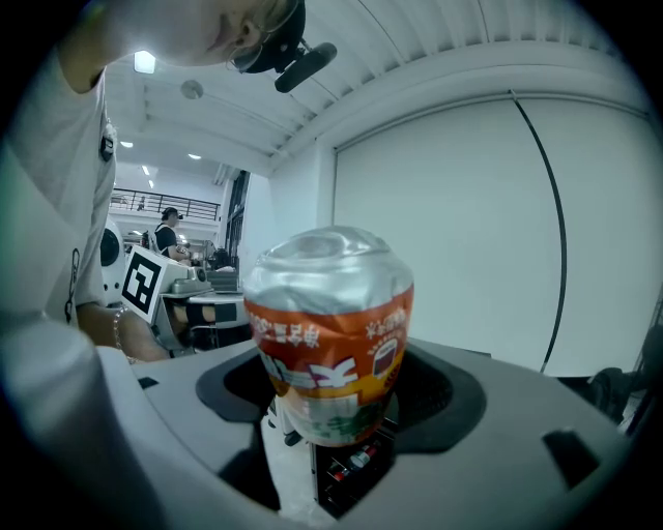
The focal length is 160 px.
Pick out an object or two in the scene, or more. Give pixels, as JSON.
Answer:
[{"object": "drink", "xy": [332, 322]}]

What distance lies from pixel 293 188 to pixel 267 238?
798 millimetres

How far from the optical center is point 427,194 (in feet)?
3.130

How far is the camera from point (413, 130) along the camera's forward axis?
38.77 inches

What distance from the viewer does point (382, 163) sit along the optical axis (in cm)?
118.6

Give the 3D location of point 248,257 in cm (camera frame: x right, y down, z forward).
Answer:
(-153.7, -9.9, 262.3)

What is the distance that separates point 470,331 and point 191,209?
29.173 feet

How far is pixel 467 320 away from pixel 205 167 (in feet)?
28.838

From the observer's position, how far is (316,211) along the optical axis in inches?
55.74

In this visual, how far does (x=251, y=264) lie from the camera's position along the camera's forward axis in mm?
2490

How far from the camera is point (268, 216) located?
212.8cm

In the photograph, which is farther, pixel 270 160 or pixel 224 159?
pixel 270 160

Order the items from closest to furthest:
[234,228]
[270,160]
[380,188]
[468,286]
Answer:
[468,286], [380,188], [270,160], [234,228]

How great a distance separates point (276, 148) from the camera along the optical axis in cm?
187.8

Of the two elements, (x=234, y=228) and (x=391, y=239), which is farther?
(x=234, y=228)

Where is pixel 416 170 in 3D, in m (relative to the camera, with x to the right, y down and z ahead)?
(0.628, -0.695, 0.995)

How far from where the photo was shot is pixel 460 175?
791mm

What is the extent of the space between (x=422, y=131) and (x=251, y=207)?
114.22 inches
